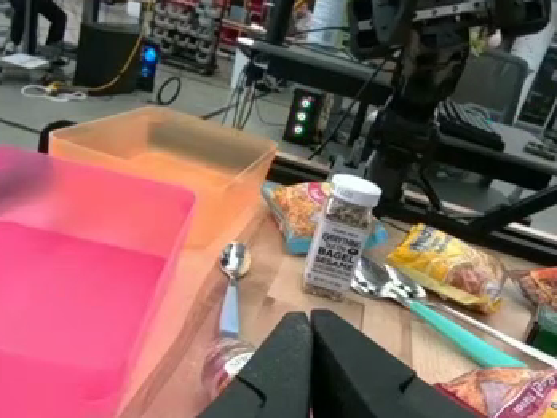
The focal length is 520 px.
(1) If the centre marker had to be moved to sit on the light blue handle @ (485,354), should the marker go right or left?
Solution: right
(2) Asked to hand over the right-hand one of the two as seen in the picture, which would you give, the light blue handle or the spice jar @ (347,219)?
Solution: the light blue handle
